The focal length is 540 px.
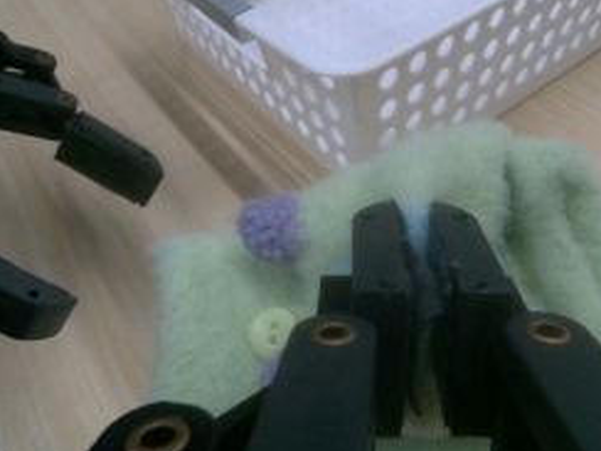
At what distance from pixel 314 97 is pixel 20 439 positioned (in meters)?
0.171

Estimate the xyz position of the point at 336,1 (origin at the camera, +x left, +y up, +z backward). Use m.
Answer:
(-0.025, 0.154, -0.363)

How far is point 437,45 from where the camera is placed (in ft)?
0.658

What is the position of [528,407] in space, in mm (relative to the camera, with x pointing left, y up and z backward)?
(-26, -21, -59)

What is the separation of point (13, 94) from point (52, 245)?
0.274 feet

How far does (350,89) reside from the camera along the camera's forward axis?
7.50 inches

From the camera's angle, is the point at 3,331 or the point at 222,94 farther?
the point at 222,94

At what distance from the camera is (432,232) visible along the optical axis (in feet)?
0.309

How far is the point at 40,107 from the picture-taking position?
212 mm

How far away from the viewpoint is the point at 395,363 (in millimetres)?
75

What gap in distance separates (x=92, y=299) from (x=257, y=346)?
0.509 feet

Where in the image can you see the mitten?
[562,220]

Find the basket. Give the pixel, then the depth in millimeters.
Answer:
(525, 25), 228 millimeters

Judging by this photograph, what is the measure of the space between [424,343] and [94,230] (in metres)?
0.219

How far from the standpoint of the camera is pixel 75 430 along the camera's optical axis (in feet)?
0.687

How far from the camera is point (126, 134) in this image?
30.9 centimetres

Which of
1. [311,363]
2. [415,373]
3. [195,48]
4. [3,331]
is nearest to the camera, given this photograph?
[311,363]

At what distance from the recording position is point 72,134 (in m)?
0.217

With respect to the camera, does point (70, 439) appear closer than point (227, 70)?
Yes
